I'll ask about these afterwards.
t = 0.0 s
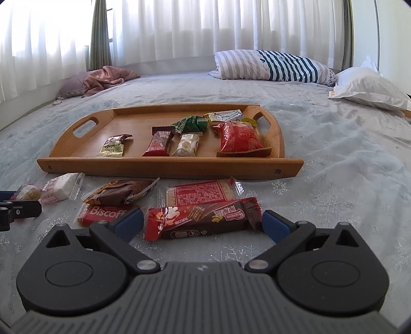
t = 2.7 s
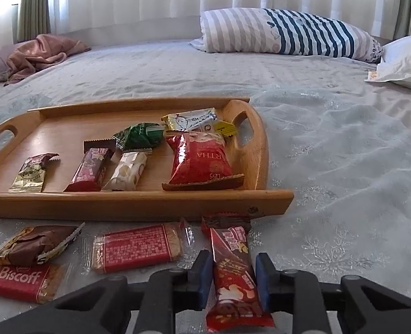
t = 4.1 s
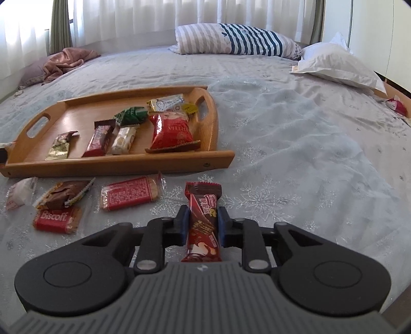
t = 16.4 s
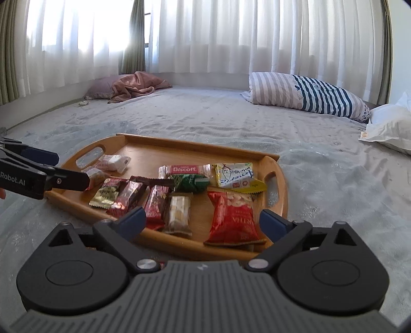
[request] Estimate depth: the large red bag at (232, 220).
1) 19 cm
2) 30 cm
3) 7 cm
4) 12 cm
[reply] 1) 19 cm
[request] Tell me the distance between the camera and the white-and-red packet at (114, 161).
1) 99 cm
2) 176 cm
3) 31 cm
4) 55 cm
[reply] 3) 31 cm
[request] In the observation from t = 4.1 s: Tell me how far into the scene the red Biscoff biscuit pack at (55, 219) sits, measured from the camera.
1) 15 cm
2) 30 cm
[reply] 1) 15 cm
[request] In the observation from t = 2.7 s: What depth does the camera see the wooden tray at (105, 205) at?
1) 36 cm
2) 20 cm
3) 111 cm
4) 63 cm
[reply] 2) 20 cm
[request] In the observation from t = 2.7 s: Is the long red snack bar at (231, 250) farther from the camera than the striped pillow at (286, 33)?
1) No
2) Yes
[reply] 1) No
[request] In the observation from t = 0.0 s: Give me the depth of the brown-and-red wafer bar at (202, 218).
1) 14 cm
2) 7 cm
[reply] 1) 14 cm
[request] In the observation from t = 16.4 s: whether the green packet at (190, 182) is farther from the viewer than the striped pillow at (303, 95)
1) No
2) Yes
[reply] 1) No
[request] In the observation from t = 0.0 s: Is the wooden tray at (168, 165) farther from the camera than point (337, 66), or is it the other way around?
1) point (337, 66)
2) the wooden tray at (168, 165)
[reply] 1) point (337, 66)
